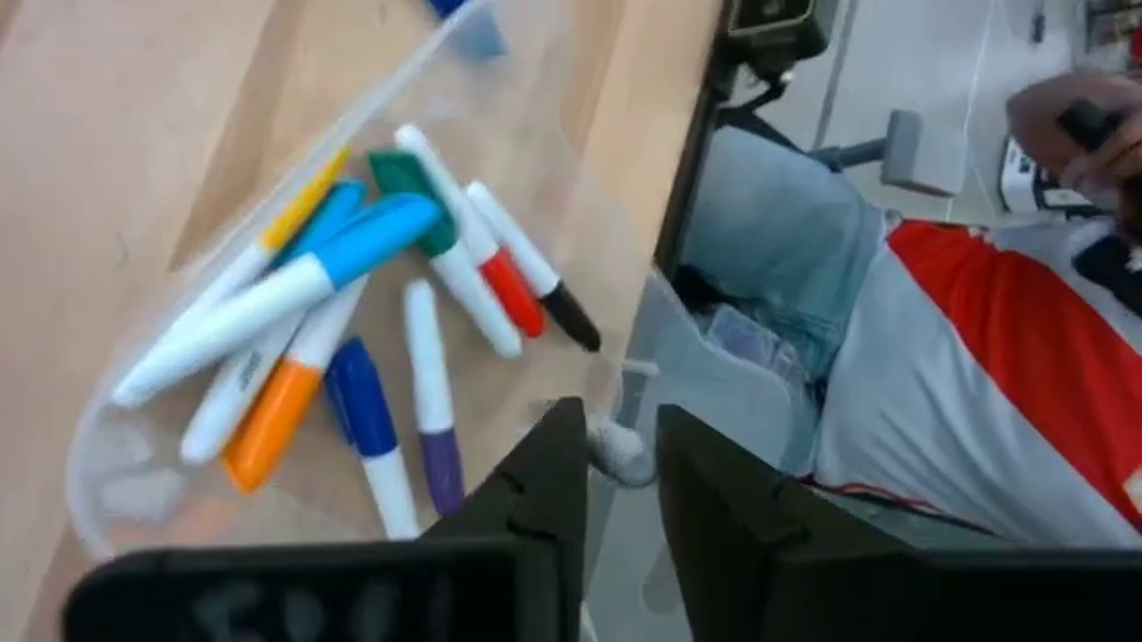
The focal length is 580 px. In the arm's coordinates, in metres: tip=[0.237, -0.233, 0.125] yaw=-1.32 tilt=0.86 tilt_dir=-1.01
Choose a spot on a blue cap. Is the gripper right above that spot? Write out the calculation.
Blue cap: pixel (354, 391)
Spot straight below the gripper: (366, 364)
Gap right in the image ≈ -0.004 m
Gap up in the image ≈ -0.007 m
Image right, in the arm's axes = (cos(yaw), sin(yaw)) = (cos(-1.32), sin(-1.32)) = (0.248, -0.969)
Image up, in the arm's axes = (-sin(yaw), cos(yaw)) = (0.969, 0.248)
Move = gap right * image right + gap up * image up = -0.004 * (0.248, -0.969) + (-0.007) * (0.969, 0.248) = (-0.008, 0.002) m
Target = tip + move = (0.237, -0.233) + (-0.008, 0.002) = (0.229, -0.231) m
Distance to move = sqrt((-0.008)^2 + 0.002^2) = 0.008 m
Lined up (within 0.02 m)? 0.008 < 0.02, so yes
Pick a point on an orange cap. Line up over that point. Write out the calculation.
Orange cap: pixel (268, 428)
Spot straight below the gripper: (366, 364)
Gap right in the image ≈ -0.029 m
Gap up in the image ≈ -0.013 m
Image right, in the arm's axes = (cos(yaw), sin(yaw)) = (cos(-1.32), sin(-1.32)) = (0.248, -0.969)
Image up, in the arm's axes = (-sin(yaw), cos(yaw)) = (0.969, 0.248)
Move = gap right * image right + gap up * image up = -0.029 * (0.248, -0.969) + (-0.013) * (0.969, 0.248) = (-0.020, 0.025) m
Target = tip + move = (0.237, -0.233) + (-0.020, 0.025) = (0.217, -0.208) m
Distance to move = sqrt((-0.020)^2 + 0.025^2) = 0.032 m
Lined up before the move (within 0.02 m)? 0.032 >= 0.02, so no
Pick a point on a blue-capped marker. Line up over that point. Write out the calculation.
Blue-capped marker: pixel (382, 230)
Spot straight below the gripper: (366, 364)
Gap right in the image ≈ -0.001 m
Gap up in the image ≈ 0.041 m
Image right, in the arm's axes = (cos(yaw), sin(yaw)) = (cos(-1.32), sin(-1.32)) = (0.248, -0.969)
Image up, in the arm's axes = (-sin(yaw), cos(yaw)) = (0.969, 0.248)
Move = gap right * image right + gap up * image up = -0.001 * (0.248, -0.969) + 0.041 * (0.969, 0.248) = (0.039, 0.011) m
Target = tip + move = (0.237, -0.233) + (0.039, 0.011) = (0.276, -0.222) m
Distance to move = sqrt(0.039^2 + 0.011^2) = 0.041 m
Lined up before the move (within 0.02 m)? 0.041 >= 0.02, so no
